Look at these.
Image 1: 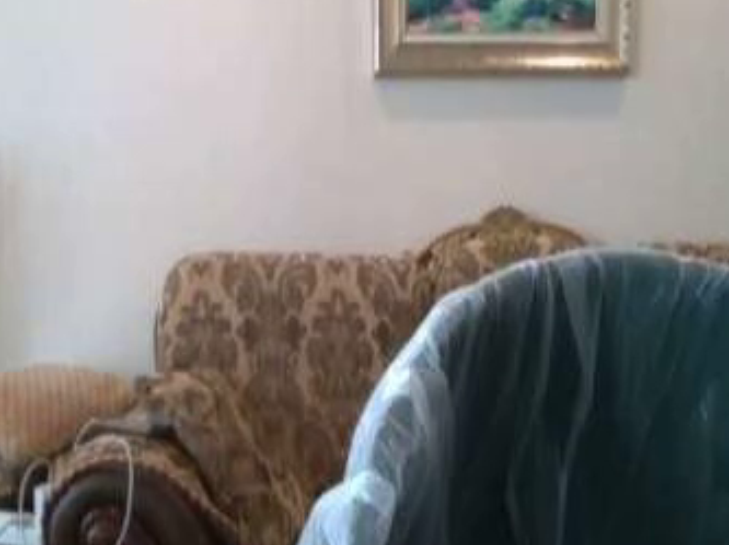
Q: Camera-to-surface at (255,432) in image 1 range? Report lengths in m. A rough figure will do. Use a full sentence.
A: Looking through the camera, the surface at (255,432) in image 1 is about 1.6 metres away.
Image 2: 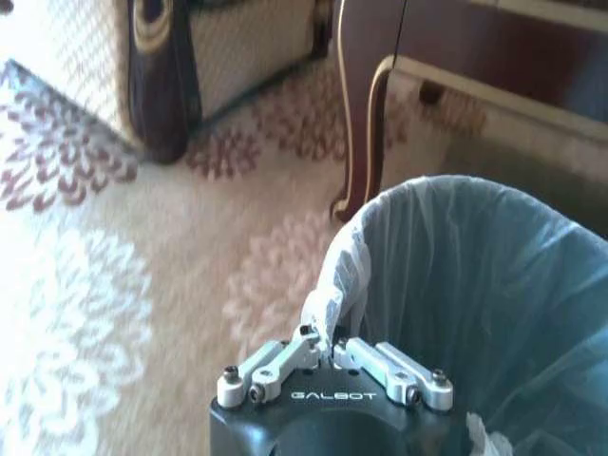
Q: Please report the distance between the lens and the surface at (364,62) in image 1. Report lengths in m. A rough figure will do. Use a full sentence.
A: The picture puts the surface at (364,62) in image 1 at a depth of 2.3 metres.
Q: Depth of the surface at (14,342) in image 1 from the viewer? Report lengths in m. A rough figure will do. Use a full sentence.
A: The range from the camera to the surface at (14,342) in image 1 is 2.1 metres.
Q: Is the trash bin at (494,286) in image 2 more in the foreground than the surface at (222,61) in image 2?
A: Yes
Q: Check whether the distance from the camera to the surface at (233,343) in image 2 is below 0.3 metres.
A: No
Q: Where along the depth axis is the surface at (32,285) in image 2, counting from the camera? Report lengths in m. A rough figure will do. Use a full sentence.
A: Along the camera's viewing axis, the surface at (32,285) in image 2 is 0.6 metres out.
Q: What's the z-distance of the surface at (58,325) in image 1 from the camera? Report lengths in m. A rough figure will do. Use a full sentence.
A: The distance between the lens and the surface at (58,325) in image 1 is 2.1 metres.
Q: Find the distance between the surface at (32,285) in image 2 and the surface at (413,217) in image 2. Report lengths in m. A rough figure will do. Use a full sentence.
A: As the crow flies, the surface at (32,285) in image 2 to the surface at (413,217) in image 2 is 0.7 metres.
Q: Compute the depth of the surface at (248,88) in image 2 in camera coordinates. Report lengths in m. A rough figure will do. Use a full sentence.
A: In camera coordinates, the surface at (248,88) in image 2 has a depth of 1.0 metres.
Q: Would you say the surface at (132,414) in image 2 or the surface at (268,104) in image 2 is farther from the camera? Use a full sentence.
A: Comparing how far the surface at (132,414) in image 2 and the surface at (268,104) in image 2 are from the camera, the farther is the surface at (268,104) in image 2.
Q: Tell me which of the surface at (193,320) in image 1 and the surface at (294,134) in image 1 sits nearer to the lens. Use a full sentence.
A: Looking at the surface at (193,320) in image 1 and the surface at (294,134) in image 1, the camera sits closer to the surface at (193,320) in image 1.
